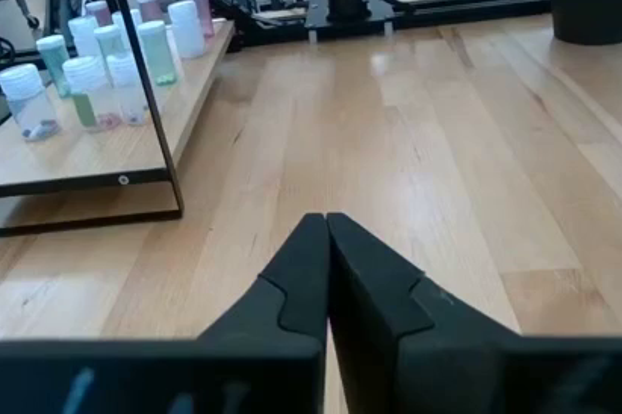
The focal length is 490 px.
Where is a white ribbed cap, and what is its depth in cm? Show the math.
Location: (20, 80)
Opposite edges: (2, 88), (39, 76)
Apparent size = √((39 - 2)² + (88 - 76)²) = 39 px
Real size ≈ 3.1 cm
Distance from the camera = focal length · real size / apparent size = 490 · 3.1 / 39 = 38.9 cm
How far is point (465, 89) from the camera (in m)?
0.498
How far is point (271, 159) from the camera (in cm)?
43.2
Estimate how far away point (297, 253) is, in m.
0.081
